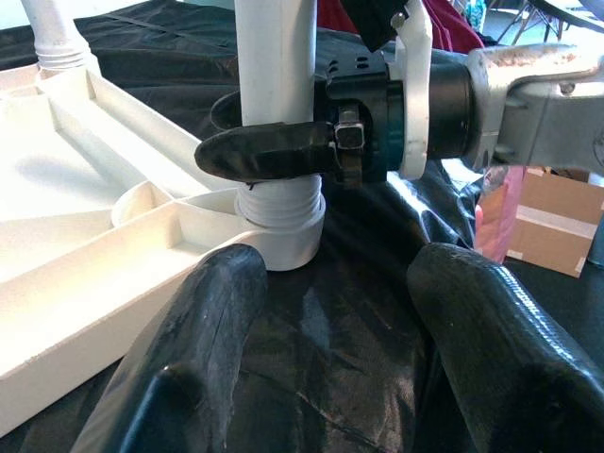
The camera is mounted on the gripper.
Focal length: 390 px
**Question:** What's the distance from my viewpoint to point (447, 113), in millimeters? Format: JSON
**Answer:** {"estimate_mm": 167}

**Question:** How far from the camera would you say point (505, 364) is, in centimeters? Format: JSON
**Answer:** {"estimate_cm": 6.2}

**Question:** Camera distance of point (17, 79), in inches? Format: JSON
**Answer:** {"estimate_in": 12.8}

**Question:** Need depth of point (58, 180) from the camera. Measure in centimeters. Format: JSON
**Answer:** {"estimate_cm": 25.0}

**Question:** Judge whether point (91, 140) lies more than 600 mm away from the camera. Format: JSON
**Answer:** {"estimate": false}

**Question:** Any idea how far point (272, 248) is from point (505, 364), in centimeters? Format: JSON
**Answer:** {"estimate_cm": 14.4}

